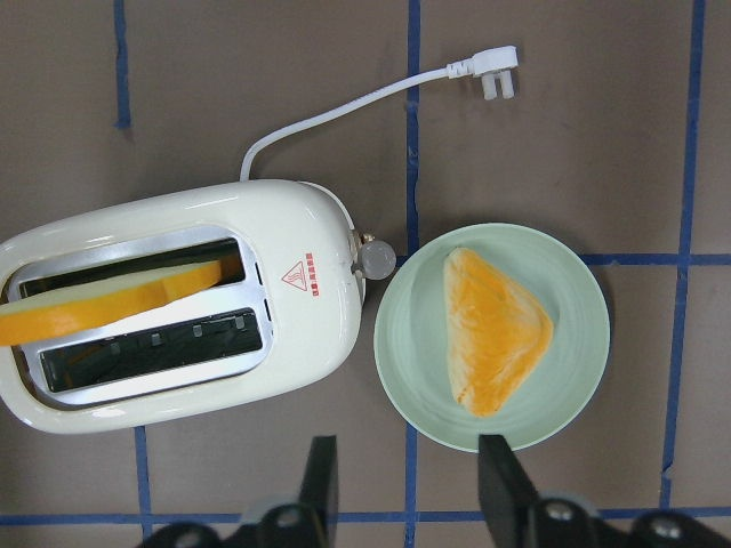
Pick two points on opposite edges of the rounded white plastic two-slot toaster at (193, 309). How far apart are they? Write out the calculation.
Actual size: about 12.6 cm
Edges: (171, 195), (214, 409)
Size in the image = sqrt((214 - 171)^2 + (409 - 195)^2) = 218 px
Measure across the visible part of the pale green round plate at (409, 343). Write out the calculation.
Actual size: about 19.8 cm
Edges: (375, 337), (609, 337)
Size in the image = 609 - 375 = 234 px
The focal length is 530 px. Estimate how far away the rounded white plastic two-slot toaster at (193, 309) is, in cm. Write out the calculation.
Distance = focal length * actual size / size in the image = 530 * 12.6 / 218 = 30.6 cm
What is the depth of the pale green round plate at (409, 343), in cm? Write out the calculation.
Distance = focal length * actual size / size in the image = 530 * 19.8 / 234 = 44.8 cm
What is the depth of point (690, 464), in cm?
48.4
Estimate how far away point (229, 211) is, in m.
0.30
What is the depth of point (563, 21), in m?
0.43
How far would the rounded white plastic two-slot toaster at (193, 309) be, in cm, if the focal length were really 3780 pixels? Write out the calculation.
Distance = focal length * actual size / size in the image = 3780 * 12.6 / 218 = 218.5 cm
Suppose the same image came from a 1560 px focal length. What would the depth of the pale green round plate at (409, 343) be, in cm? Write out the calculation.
Distance = focal length * actual size / size in the image = 1560 * 19.8 / 234 = 132.0 cm
